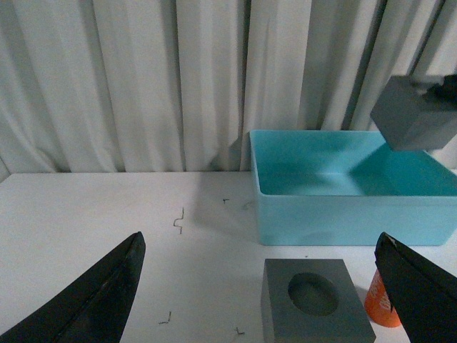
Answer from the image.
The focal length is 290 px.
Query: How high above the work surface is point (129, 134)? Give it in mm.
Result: 97mm.
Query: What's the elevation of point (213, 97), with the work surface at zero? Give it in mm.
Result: 172mm.
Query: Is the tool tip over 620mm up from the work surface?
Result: No.
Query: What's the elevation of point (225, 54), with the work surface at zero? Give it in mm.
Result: 248mm.
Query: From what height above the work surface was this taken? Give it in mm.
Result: 336mm.
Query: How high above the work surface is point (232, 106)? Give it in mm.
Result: 154mm.
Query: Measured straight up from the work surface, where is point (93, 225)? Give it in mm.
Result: 0mm.
